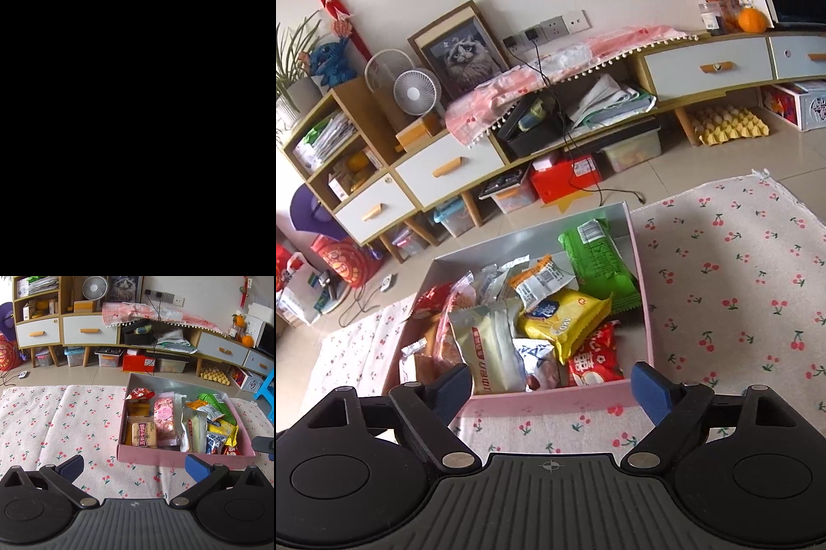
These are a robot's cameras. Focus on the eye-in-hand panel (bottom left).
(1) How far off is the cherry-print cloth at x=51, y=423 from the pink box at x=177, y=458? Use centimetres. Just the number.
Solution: 23.4
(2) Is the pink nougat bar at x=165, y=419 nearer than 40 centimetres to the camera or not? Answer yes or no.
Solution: yes
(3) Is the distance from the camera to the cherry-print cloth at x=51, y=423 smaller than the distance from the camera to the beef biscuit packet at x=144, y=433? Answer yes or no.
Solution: no
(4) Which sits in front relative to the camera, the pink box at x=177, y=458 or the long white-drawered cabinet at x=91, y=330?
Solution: pink box
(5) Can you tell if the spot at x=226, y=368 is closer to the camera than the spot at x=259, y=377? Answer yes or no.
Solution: no
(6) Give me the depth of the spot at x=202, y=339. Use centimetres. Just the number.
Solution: 93.8
